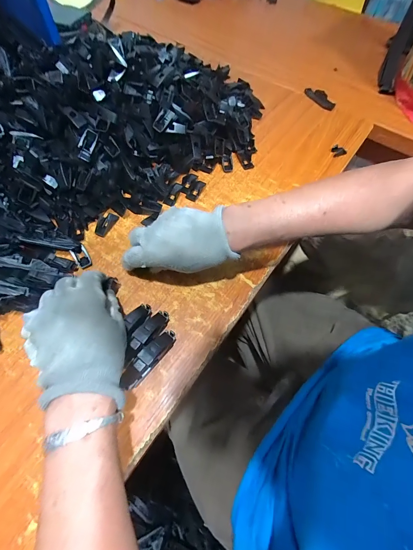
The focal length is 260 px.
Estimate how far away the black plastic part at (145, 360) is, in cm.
29.9
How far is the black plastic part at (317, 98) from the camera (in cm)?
54.8
